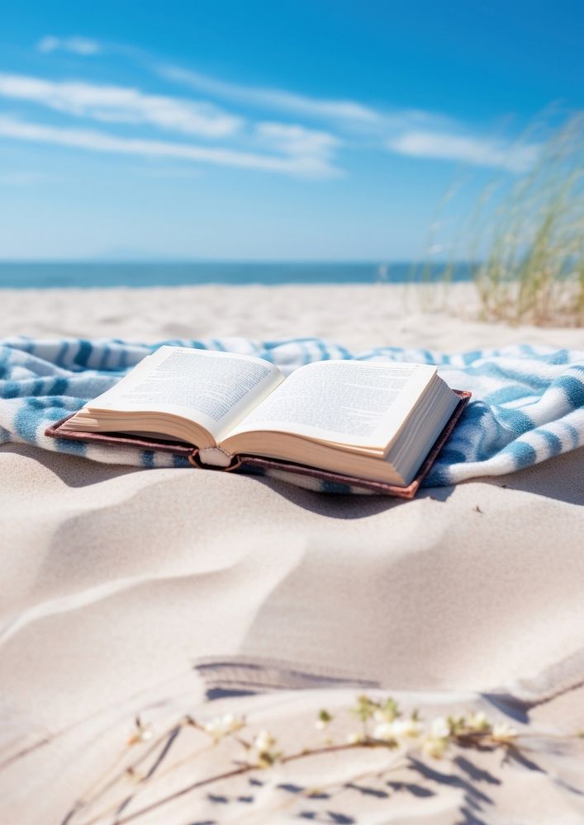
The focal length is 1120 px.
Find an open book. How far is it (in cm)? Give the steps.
Pixel: (281, 412)
Endpoints: (59, 426), (449, 419)
Apparent span = √((449 − 59)² + (426 − 419)²) = 390 px
True span ≈ 27.6 cm
Depth = focal length × true span / apparent span = 1120 × 27.6 / 390 = 79.3 cm
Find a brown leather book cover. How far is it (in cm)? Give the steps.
Pixel: (266, 462)
Endpoints: (45, 432), (431, 465)
Apparent span = √((431 − 45)² + (465 − 432)²) = 387 px
True span ≈ 27.4 cm
Depth = focal length × true span / apparent span = 1120 × 27.4 / 387 = 79.3 cm
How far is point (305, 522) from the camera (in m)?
0.738
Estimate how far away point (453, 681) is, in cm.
62.7
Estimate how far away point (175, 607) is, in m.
0.662
